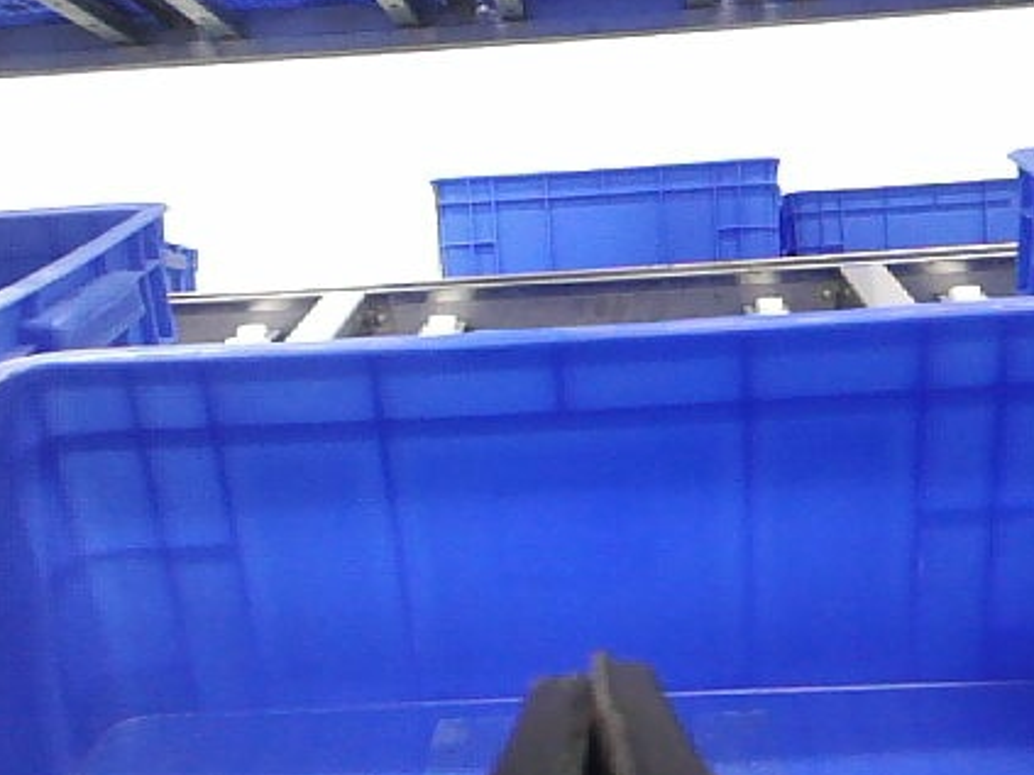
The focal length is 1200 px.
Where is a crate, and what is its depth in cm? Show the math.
Pixel: (688, 213)
Edges: (439, 229), (778, 207)
Size in the image = sqrt((778 - 439)**2 + (229 - 207)**2) = 340 px
Actual size ~ 42.7 cm
Distance = focal length * actual size / size in the image = 1200 * 42.7 / 340 = 150.7 cm
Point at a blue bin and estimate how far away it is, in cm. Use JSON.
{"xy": [172, 631], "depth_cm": 49.4}
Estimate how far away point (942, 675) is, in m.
0.49
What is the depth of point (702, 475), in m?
0.46
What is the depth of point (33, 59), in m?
2.12
